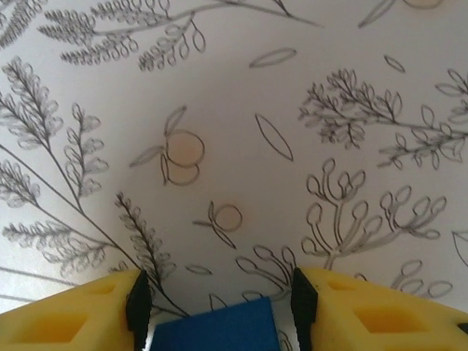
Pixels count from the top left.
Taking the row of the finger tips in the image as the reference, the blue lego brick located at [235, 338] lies below it.
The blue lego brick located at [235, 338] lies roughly 1.3cm from the fingertips.
